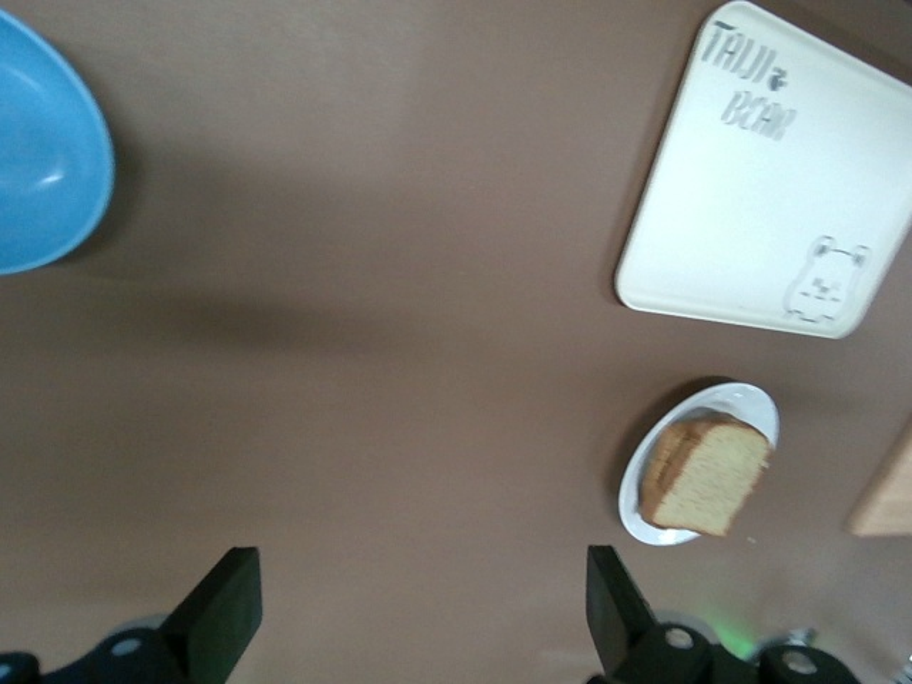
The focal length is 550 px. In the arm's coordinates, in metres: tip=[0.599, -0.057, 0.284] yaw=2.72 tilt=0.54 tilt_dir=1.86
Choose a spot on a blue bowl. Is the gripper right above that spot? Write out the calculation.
Blue bowl: pixel (54, 138)
Spot straight below the gripper: (301, 265)
Gap right in the picture ≈ -0.123 m
Gap up in the picture ≈ 0.096 m
Picture right, in the arm's axes = (cos(yaw), sin(yaw)) = (cos(2.72), sin(2.72)) = (-0.912, 0.409)
Picture up, in the arm's axes = (-sin(yaw), cos(yaw)) = (-0.409, -0.912)
Move = gap right * picture right + gap up * picture up = -0.123 * (-0.912, 0.409) + 0.096 * (-0.409, -0.912) = (0.073, -0.138) m
New position = tip + move = (0.599, -0.057) + (0.073, -0.138) = (0.672, -0.195) m
Distance to move = sqrt(0.073^2 + (-0.138)^2) = 0.156 m
Lined up (within 0.02 m)? 0.156 >= 0.02, so no
